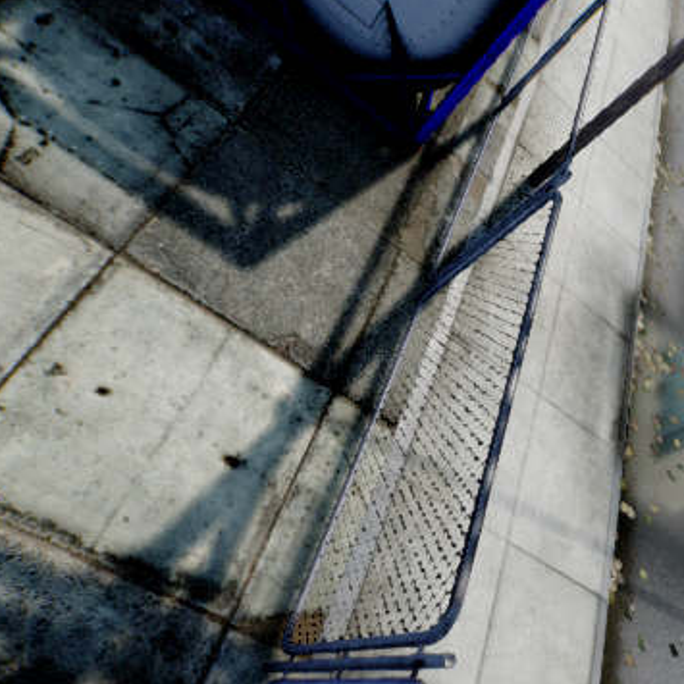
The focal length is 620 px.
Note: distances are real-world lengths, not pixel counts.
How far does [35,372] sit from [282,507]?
1.96m

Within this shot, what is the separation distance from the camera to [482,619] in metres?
5.30

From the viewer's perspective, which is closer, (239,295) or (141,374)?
(141,374)

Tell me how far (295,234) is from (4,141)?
233cm

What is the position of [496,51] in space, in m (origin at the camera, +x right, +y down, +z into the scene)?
(1.60, -2.94, 6.27)

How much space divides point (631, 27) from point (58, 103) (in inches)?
477

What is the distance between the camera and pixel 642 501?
7.24 meters

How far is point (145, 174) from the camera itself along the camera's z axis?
223 inches

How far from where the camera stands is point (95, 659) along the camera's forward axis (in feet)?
13.1

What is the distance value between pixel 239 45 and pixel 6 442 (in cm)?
463

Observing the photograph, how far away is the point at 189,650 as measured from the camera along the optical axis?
4.23 m

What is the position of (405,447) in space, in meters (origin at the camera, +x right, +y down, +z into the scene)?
(0.62, 1.00, 5.69)

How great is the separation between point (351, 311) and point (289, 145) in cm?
188

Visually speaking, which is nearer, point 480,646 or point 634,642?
point 480,646

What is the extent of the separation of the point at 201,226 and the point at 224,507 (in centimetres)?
246

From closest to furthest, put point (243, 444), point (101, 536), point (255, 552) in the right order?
point (101, 536), point (255, 552), point (243, 444)

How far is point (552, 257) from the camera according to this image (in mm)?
8052

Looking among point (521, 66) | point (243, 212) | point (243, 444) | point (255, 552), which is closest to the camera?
point (255, 552)

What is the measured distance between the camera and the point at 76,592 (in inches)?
162

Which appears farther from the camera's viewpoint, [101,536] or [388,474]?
[388,474]

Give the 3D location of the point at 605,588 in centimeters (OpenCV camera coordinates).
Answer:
(283, 265, 611)

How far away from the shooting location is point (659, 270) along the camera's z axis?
9.76 metres

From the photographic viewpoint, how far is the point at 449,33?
6.46 m
